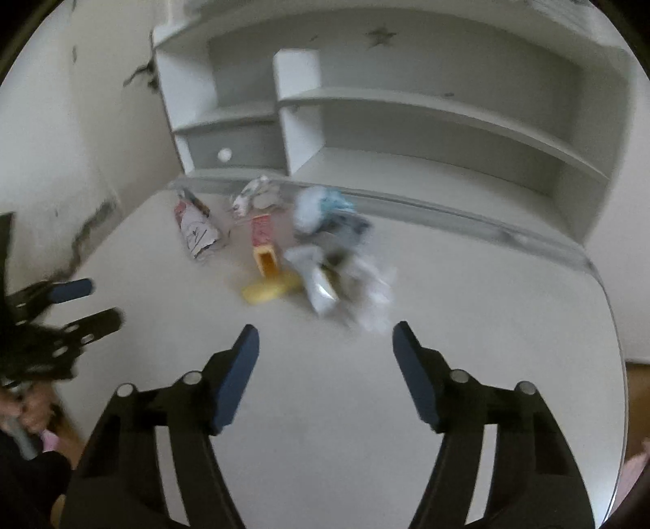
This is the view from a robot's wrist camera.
camera distance the surface at (x=445, y=171) minus the surface at (x=225, y=303) = 15.2 cm.
depth to the surface at (x=279, y=368) = 16.7 cm.
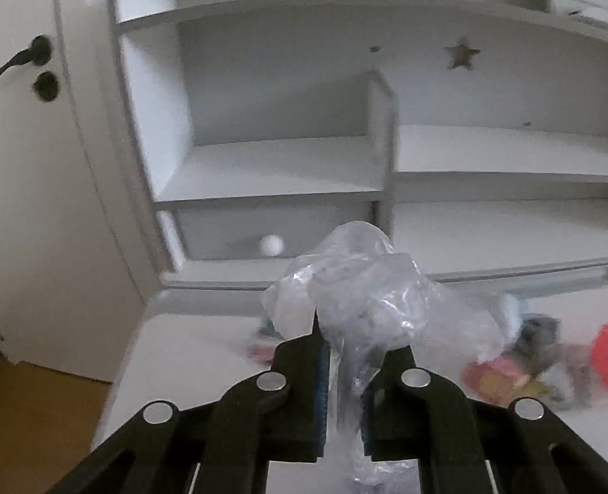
camera distance the surface at (x=103, y=339) minus the surface at (x=486, y=288) = 45.1 cm.
depth to the surface at (x=159, y=210) = 37.6 cm.
